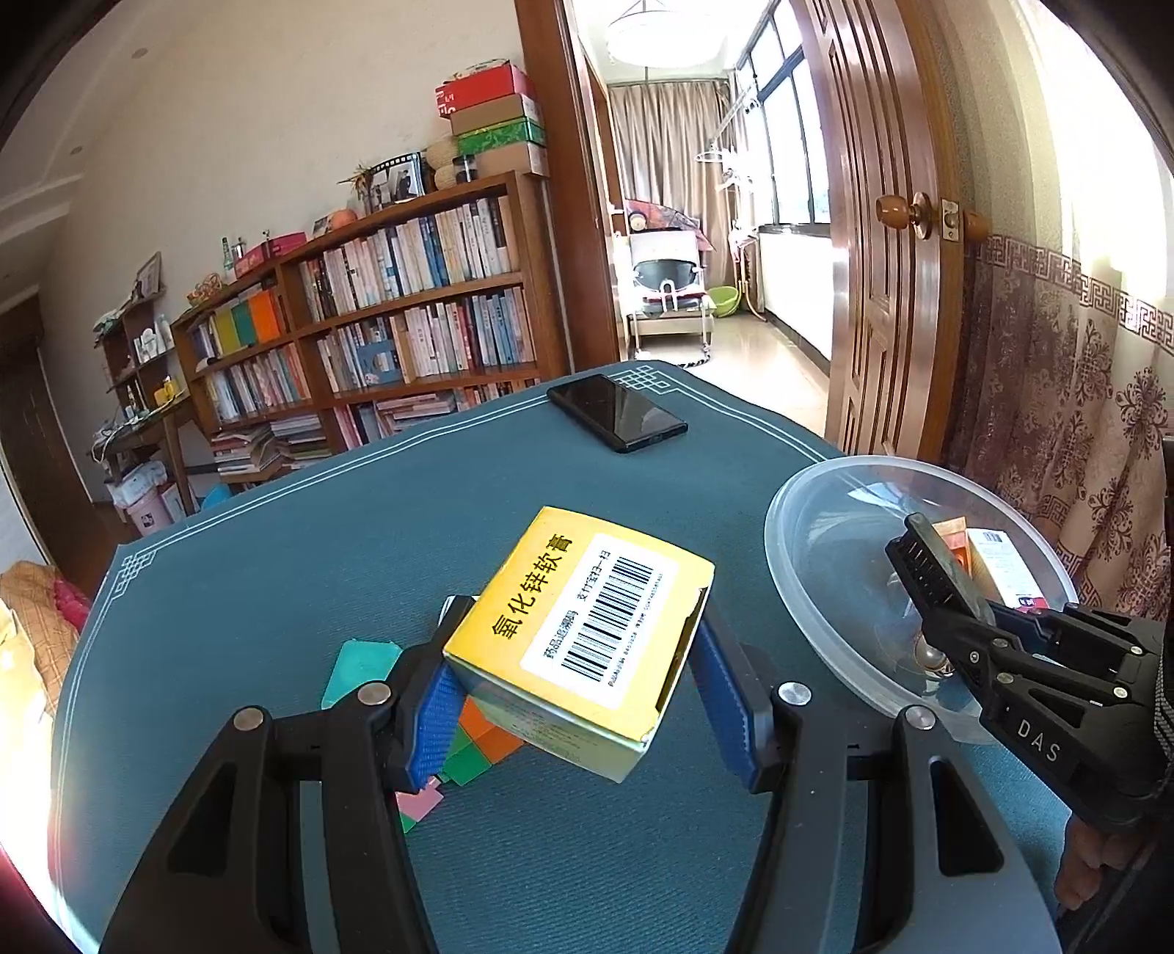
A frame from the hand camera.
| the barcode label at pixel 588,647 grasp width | 1.9 cm |
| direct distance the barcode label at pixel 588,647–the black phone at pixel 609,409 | 38.0 cm |
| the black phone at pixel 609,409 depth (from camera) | 44.4 cm |
